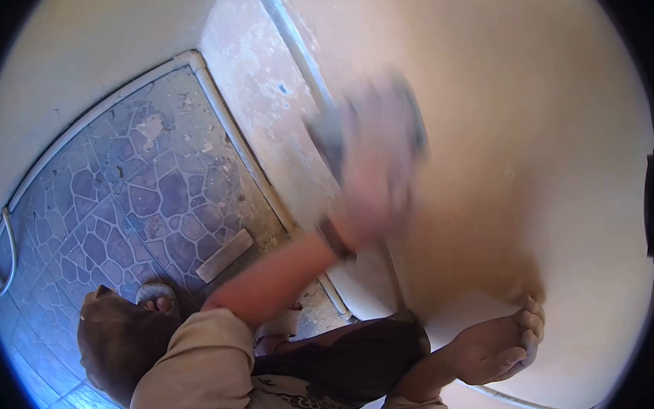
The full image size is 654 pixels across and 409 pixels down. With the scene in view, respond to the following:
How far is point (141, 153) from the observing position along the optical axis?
0.320 m

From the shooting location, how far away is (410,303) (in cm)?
34.0

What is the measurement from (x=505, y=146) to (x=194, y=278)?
55.0 cm

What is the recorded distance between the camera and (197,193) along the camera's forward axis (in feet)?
1.332

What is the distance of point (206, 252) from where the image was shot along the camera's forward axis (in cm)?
42.9

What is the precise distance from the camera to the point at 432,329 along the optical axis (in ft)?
1.063

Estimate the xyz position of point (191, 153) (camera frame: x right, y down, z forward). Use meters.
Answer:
(-0.273, -0.105, 0.388)

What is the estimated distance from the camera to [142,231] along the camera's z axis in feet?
1.111

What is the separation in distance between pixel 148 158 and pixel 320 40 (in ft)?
1.263

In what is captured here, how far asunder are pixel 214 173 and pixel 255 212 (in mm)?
128

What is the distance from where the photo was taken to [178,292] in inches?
15.42

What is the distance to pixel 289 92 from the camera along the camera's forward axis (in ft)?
0.840

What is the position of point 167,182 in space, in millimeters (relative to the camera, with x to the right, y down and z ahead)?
(-318, -46, 364)

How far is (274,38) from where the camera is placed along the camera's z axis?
0.209m

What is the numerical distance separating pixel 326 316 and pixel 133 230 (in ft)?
1.935

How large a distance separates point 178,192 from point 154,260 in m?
0.156

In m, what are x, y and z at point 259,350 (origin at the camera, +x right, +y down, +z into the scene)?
(-0.176, 0.391, 0.489)

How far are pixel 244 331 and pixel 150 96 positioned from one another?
459mm
